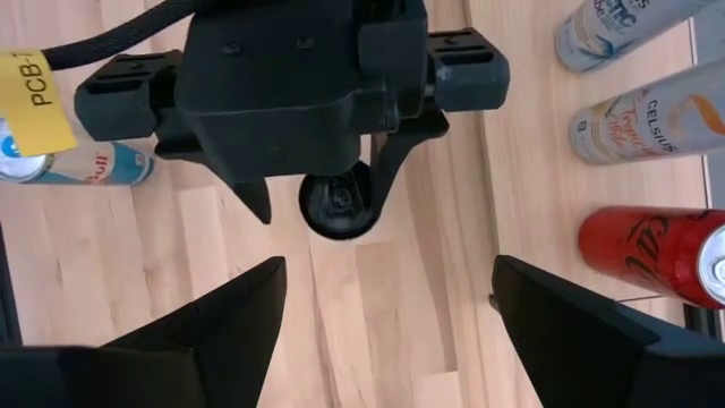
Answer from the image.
**Question:** Of right or left, which half of the picture lacks the tall blue canned beverage at (610, 26)?
**Answer:** left

**Question:** Would a small rightward shift of the gripper, as seen by the wrist camera, take it away from or toward the tall blue canned beverage at (610, 26)?
**Answer:** toward

**Question:** Is the red can at (655, 247) closer to the right or left edge of the photo?
**Answer:** right

